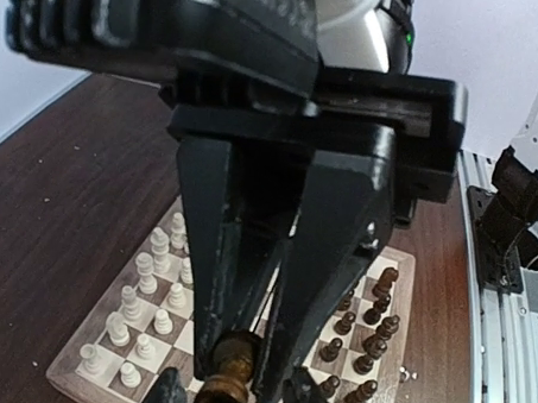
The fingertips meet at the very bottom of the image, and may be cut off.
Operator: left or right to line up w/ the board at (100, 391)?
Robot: For the board at (100, 391), it's left.
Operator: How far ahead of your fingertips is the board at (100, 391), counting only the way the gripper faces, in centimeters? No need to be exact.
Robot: Close to 12 centimeters.
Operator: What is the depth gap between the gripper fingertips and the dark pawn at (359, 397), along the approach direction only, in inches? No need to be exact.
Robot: Close to 5 inches.
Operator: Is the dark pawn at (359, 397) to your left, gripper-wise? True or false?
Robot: False
